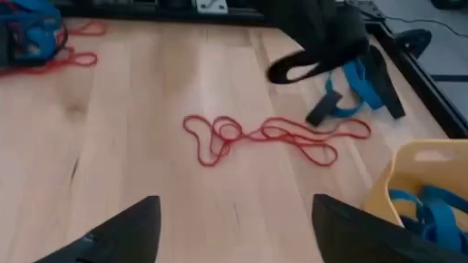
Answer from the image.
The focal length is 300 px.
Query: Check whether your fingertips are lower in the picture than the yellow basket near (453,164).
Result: yes
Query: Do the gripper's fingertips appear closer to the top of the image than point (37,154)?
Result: no
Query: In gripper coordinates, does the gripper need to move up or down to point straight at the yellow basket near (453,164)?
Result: down
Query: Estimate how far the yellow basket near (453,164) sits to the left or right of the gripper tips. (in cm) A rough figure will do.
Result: right by 24 centimetres
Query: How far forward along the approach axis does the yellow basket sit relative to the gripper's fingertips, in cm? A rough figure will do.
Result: about 18 centimetres
